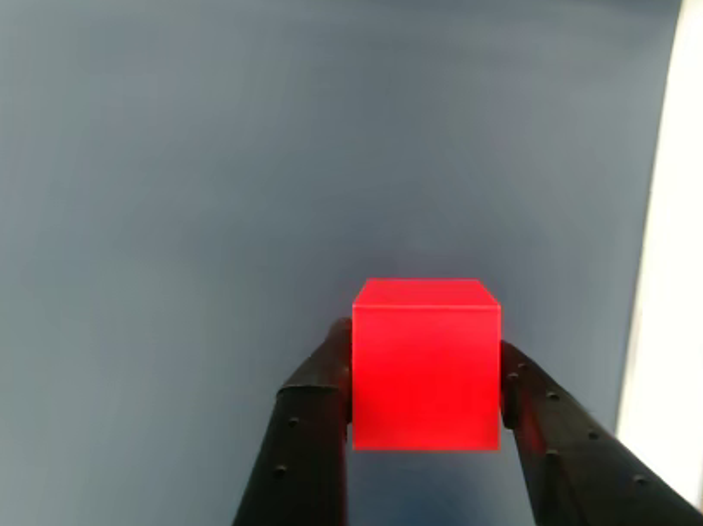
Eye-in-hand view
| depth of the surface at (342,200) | 19.7 cm. |
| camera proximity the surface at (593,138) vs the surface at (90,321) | The surface at (593,138). |
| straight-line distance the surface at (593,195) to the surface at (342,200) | 11.7 cm. |
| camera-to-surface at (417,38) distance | 19.1 cm. |
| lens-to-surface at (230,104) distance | 20.2 cm. |
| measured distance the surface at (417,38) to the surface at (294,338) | 15.1 cm. |
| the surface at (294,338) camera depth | 20.1 cm. |
